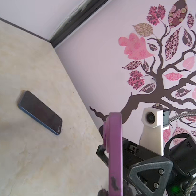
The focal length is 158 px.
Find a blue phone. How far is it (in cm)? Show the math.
Location: (40, 113)
Edge pixels: (19, 96), (61, 128)
Apparent size = sqrt((61 - 19)^2 + (128 - 96)^2) = 53 px
Actual size ≈ 14.9 cm
Depth = focal length * actual size / apparent size = 158 * 14.9 / 53 = 44.4 cm
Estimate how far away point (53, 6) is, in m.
0.68
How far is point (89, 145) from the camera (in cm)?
62.9
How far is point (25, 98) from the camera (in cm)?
44.2
